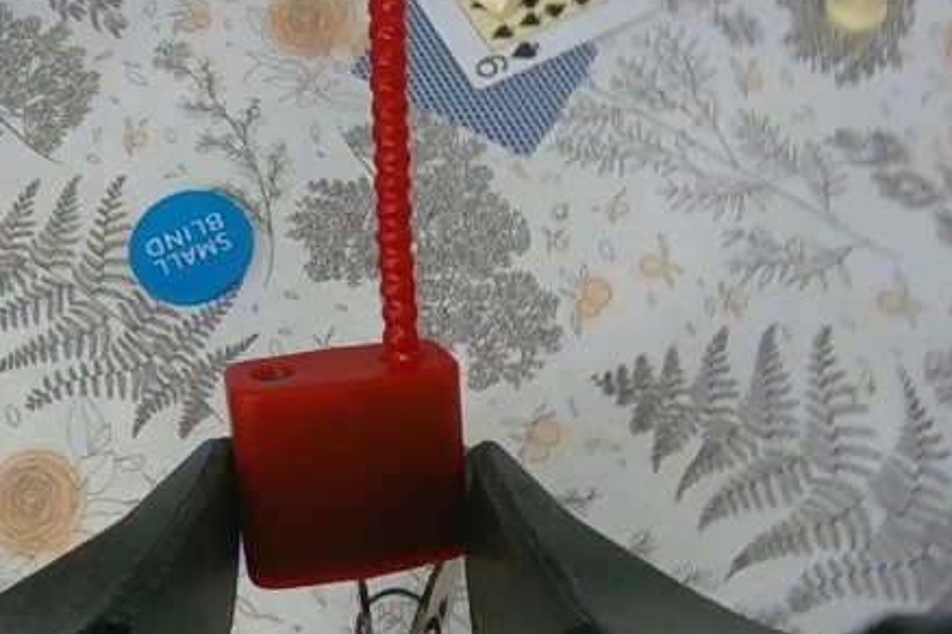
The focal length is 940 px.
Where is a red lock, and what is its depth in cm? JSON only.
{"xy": [344, 415], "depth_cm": 13.1}
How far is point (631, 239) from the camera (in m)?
0.37
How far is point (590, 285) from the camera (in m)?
0.36
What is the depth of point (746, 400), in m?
0.34
